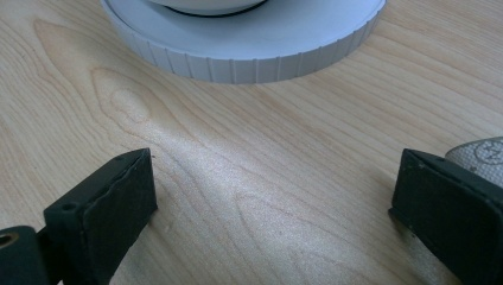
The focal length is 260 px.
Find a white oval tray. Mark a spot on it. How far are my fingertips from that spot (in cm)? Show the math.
Where the fingertips would meet: at (271, 157), depth ~ 11.2 cm
White oval tray: at (267, 44), depth ~ 11.8 cm
Forward = object depth - fingertip depth = 11.8 - 11.2 = 0.6 cm
Right of the fingertips ~ -0.1 cm
Down from the fingertips ~ -5.1 cm
Total distance = sqrt(forward**2 + right**2 + down**2) = sqrt(0.6**2 + (-0.1)**2 + (-5.1)**2) = 5.1 cm
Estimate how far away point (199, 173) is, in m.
0.103
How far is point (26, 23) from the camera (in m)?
0.145
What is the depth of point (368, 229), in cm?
9.3
